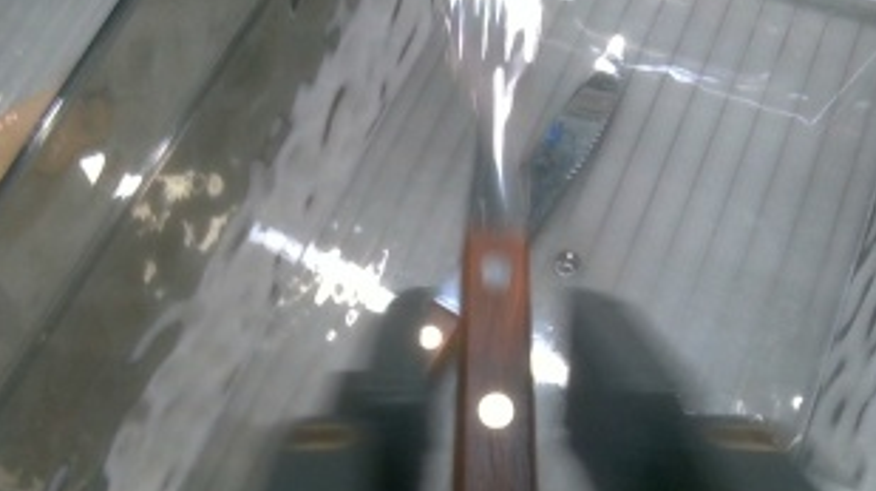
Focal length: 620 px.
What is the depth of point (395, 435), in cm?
7.1
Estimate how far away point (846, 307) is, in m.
0.171
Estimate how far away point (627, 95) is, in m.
0.201
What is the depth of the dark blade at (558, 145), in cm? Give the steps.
Actual size ~ 1.7 cm
Opposite edges: (541, 137), (589, 161)
Apparent size = sqrt((589 - 541)**2 + (161 - 137)**2) = 54 px
Depth = focal length * actual size / apparent size = 620 * 1.7 / 54 = 19.5 cm
